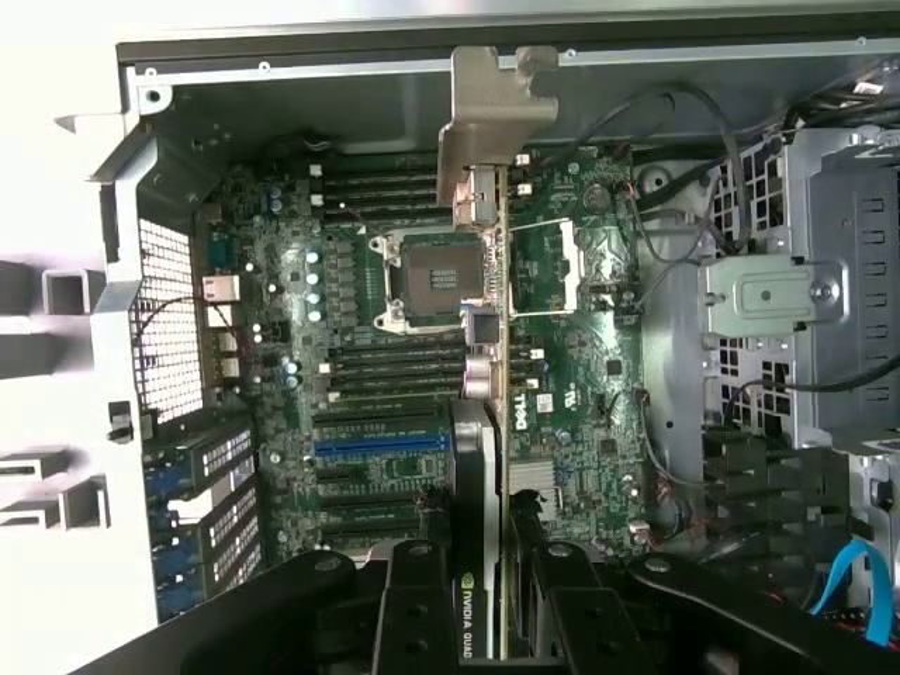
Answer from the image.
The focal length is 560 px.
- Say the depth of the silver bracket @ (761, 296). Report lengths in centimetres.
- ~33.2 cm
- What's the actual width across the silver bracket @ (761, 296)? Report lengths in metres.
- ~0.049 m
